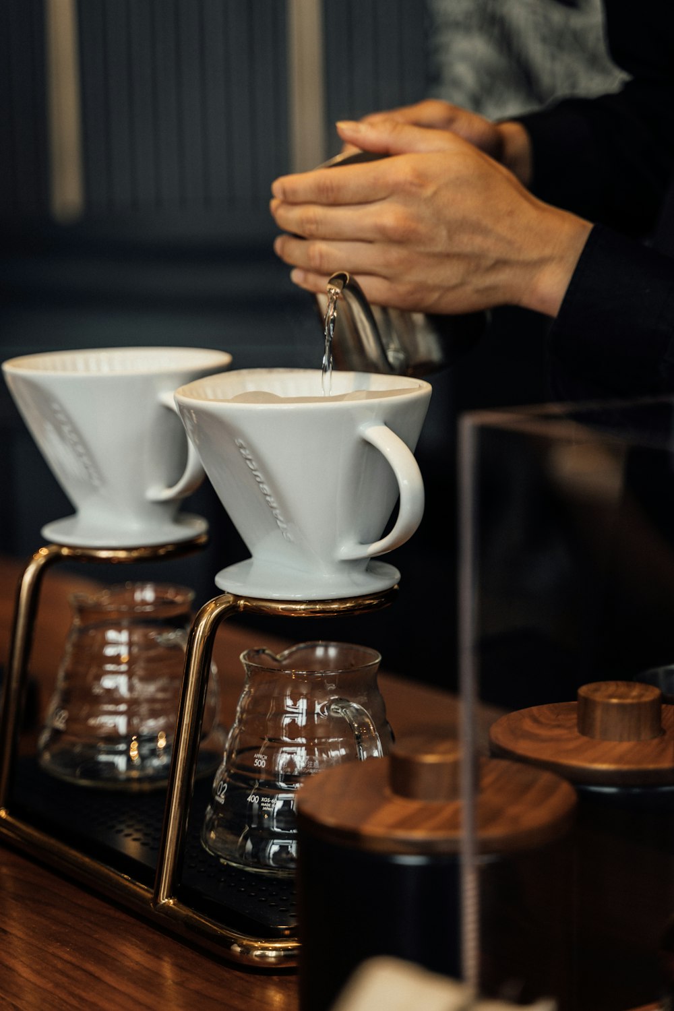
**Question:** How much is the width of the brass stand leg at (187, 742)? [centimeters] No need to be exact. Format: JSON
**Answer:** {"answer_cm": 1}

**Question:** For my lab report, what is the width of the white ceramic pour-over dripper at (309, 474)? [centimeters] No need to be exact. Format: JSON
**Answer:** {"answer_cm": 12}

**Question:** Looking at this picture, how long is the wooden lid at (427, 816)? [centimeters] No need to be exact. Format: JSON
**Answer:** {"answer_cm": 11}

